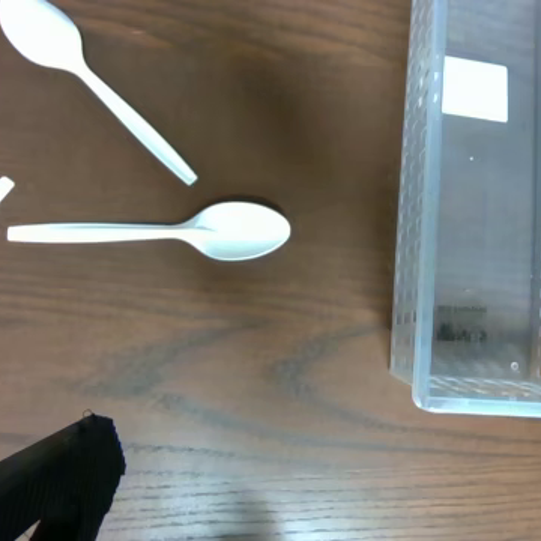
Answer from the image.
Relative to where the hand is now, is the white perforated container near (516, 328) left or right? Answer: right
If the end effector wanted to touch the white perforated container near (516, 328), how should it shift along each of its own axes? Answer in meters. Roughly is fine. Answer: right 0.12, down 0.12 and forward 0.22
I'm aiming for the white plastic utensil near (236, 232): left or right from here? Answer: left
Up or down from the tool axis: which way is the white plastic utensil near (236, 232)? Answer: down
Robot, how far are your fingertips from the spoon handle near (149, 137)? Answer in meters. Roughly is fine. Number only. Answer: 0.27
